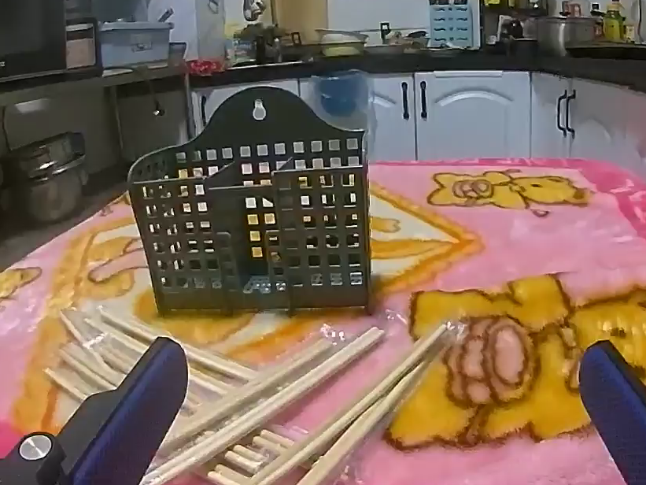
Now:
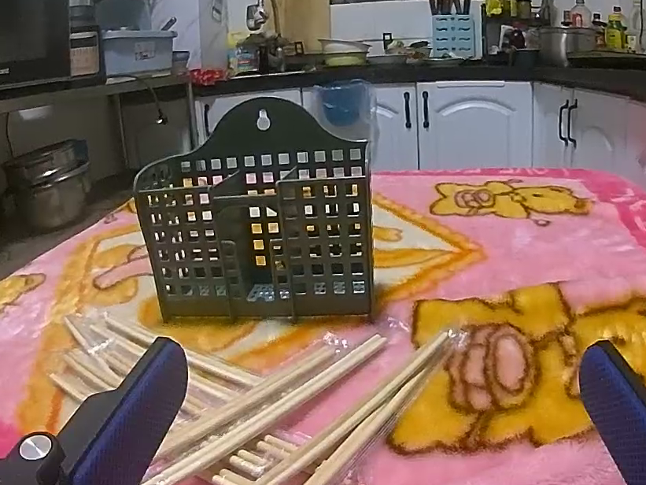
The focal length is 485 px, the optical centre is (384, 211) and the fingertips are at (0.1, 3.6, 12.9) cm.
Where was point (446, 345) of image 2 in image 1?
[444, 337]
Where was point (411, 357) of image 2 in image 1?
[409, 350]
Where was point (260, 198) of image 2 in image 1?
[256, 189]
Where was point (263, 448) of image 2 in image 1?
[260, 443]
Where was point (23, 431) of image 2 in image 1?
[20, 428]
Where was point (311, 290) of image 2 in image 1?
[307, 282]
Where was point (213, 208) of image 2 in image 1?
[209, 199]
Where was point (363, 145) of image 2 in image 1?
[360, 134]
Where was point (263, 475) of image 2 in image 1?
[259, 471]
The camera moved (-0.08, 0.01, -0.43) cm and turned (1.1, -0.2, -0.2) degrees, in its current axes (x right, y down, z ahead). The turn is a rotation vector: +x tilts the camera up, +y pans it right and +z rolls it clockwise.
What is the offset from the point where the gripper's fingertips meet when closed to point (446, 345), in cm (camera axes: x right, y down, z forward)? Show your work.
Match in image 1: (444, 337)
Lens distortion: small
Without the rotation = (444, 337) rotated by (-1.1, 0.2, 0.2) degrees = (446, 347)
Disparity in y = 347 - 345 = 2 px, too small to triangulate
Depth ≈ 31.0 cm
Right of the camera ≈ 4.1 cm
Down from the camera ≈ 8.8 cm
Offset = (right, down, depth) - fingertips = (4.1, 8.8, 31.0) - (0.1, 3.6, 12.9) = (4.0, 5.2, 18.1) cm
If I closed now, would that point be between the fingertips? no
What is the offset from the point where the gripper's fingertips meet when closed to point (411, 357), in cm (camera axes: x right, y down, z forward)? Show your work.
Match in image 1: (409, 350)
Lens distortion: small
Without the rotation = (409, 350) rotated by (-1.1, 0.2, 0.2) degrees = (410, 360)
Disparity in y = 360 - 357 = 3 px, too small to triangulate
Depth ≈ 28.4 cm
Right of the camera ≈ 1.6 cm
Down from the camera ≈ 8.9 cm
Offset = (right, down, depth) - fingertips = (1.6, 8.9, 28.4) - (0.1, 3.6, 12.9) = (1.5, 5.3, 15.5) cm
If I closed now, would that point be between the fingertips? no
